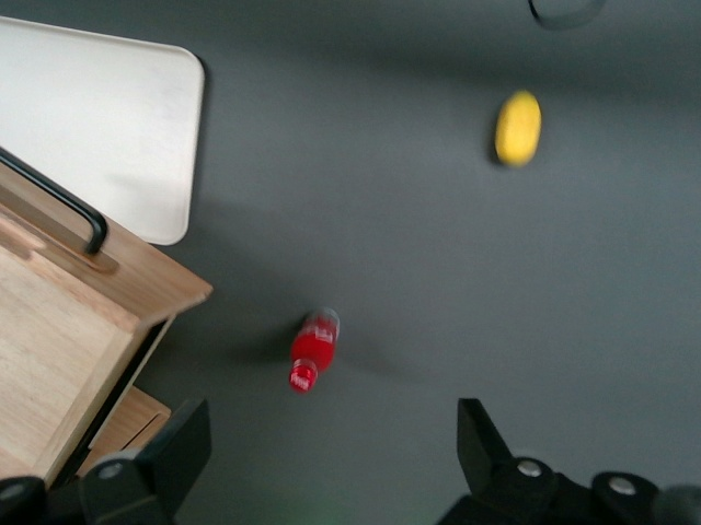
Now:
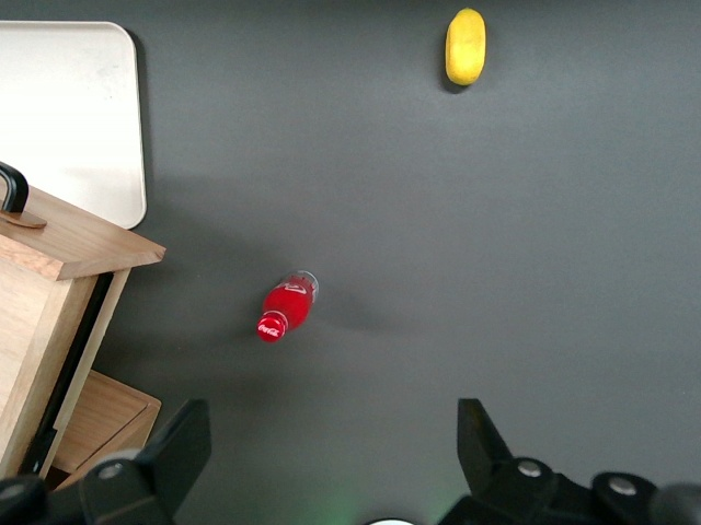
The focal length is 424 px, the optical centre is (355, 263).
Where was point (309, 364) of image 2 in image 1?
[319, 397]
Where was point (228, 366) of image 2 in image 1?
[241, 388]
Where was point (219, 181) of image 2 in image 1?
[262, 213]
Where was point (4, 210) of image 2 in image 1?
[85, 252]
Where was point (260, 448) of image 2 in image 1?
[259, 468]
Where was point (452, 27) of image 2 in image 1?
[508, 108]
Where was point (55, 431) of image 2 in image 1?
[89, 450]
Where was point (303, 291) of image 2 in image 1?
[330, 336]
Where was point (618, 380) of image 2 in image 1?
[607, 455]
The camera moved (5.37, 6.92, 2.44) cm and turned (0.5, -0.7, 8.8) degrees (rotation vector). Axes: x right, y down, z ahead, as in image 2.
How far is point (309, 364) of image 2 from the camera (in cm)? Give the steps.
In image 1: (319, 397)
Lens distortion: small
Without the rotation = (319, 397) rotated by (-0.5, 0.7, -8.8) degrees = (345, 405)
Disparity in y = 405 - 364 = 41 px
Pixels from centre = 405 - 263 = 142 px
Depth = (focal length × move down - pixels from centre × move ahead) / disparity = (424 × 6.92 - 142 × 2.44) / 41 = (2934.08 - 346.48) / 41 = 2587.6 / 41 = 63.1 cm
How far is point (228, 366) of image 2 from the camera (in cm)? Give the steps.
In image 1: (241, 388)
Lens distortion: small
Without the rotation = (241, 388) rotated by (-0.5, 0.7, -8.8) degrees = (267, 407)
Disparity in y = 407 - 366 = 41 px
Pixels from centre = 407 - 263 = 144 px
Depth = (focal length × move down - pixels from centre × move ahead) / disparity = (424 × 6.92 - 144 × 2.44) / 41 = (2934.08 - 351.36) / 41 = 2582.72 / 41 = 63.0 cm
